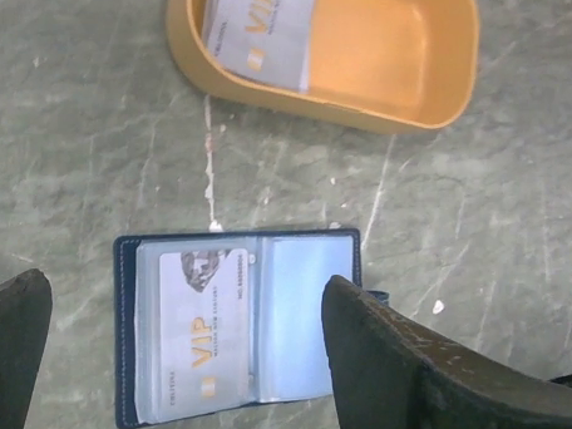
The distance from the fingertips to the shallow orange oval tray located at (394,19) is 28 cm.
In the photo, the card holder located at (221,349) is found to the right of the gripper.
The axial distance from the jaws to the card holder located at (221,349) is 5 cm.
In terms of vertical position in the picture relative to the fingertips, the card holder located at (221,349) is further down.
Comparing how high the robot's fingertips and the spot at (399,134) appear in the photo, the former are lower.
